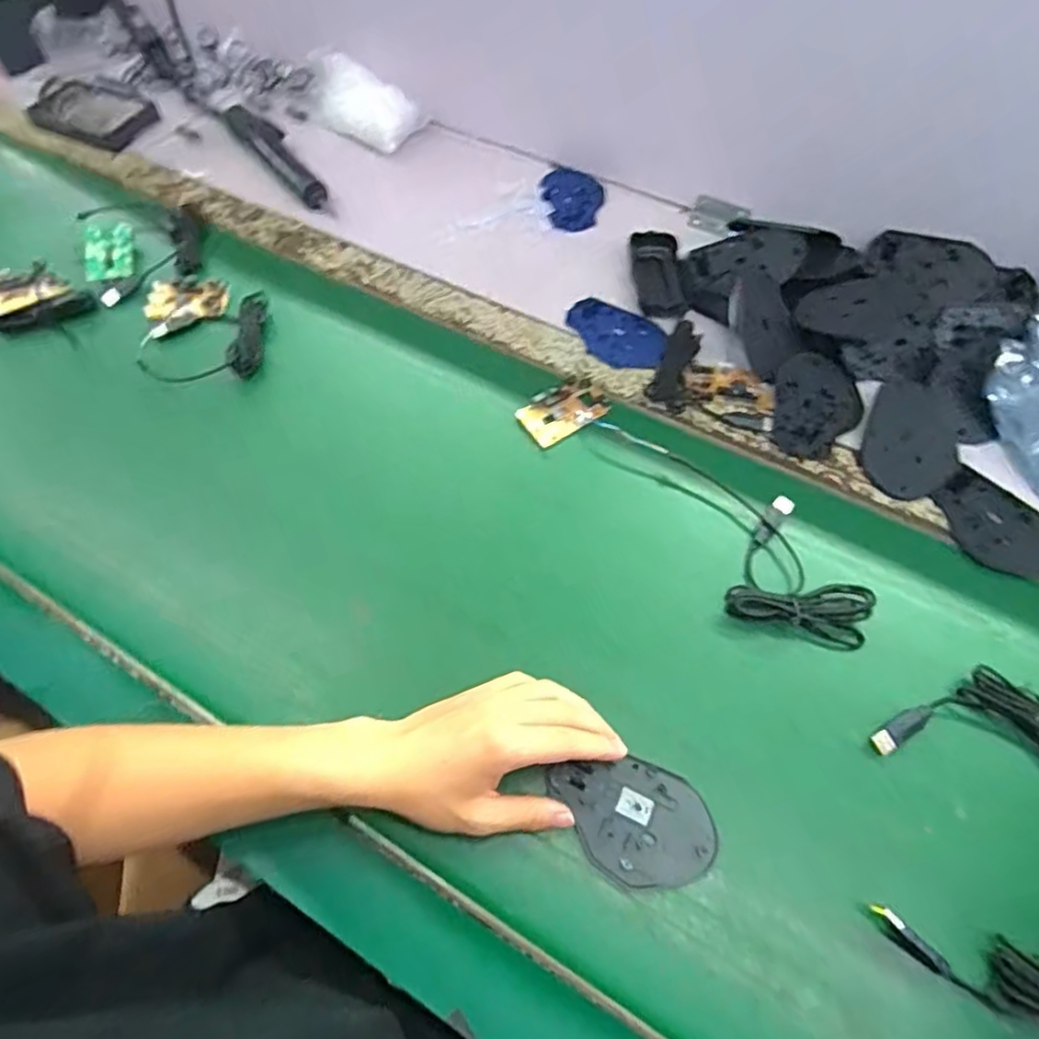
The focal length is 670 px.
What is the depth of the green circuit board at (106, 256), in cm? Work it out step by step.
Edges: (105, 223), (105, 283)
True size parallel to the image plane ≈ 6.4 cm
Size in pixels = 283 - 223 = 60 px
Distance from the camera = focal length · true size / size in pixels = 670 · 6.4 / 60 = 71.5 cm
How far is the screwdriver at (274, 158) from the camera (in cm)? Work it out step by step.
Edges: (227, 108), (329, 209)
True size parallel to the image plane ≈ 17.0 cm
Size in pixels = √((329 - 227)² + (209 - 108)²) = 144 px
Distance from the camera = focal length · true size / size in pixels = 670 · 17.0 / 144 = 79.1 cm
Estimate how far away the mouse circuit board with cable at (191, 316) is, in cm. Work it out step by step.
Edges: (141, 341), (267, 341)
True size parallel to the image plane ≈ 12.3 cm
Size in pixels = 267 - 141 = 126 px
Distance from the camera = focal length · true size / size in pixels = 670 · 12.3 / 126 = 65.4 cm
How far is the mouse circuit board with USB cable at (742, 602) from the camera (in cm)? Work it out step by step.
Edges: (561, 383), (862, 648)
True size parallel to the image plane ≈ 32.3 cm
Size in pixels = √((862 - 561)² + (648 - 383)²) = 401 px
Distance from the camera = focal length · true size / size in pixels = 670 · 32.3 / 401 = 54.0 cm
